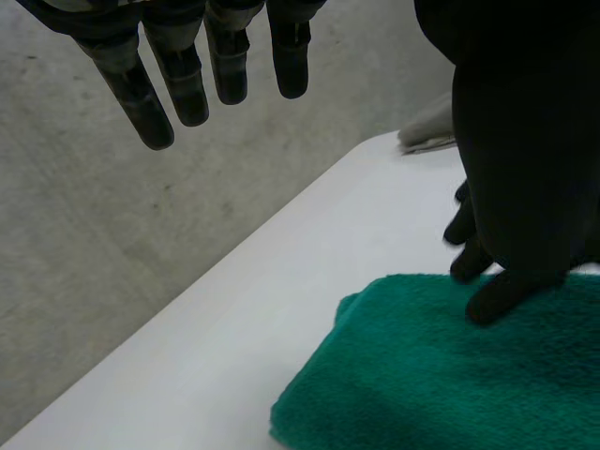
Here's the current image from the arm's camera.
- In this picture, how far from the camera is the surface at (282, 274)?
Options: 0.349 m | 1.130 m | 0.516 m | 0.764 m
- 0.516 m
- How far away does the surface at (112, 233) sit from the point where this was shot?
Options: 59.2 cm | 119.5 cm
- 59.2 cm
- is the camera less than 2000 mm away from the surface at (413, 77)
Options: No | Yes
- Yes
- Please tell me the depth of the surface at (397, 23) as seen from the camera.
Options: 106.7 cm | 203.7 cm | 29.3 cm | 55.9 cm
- 106.7 cm
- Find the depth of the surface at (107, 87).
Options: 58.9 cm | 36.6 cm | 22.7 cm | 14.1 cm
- 58.9 cm
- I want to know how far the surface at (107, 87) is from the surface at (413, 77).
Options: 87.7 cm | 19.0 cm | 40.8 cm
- 87.7 cm
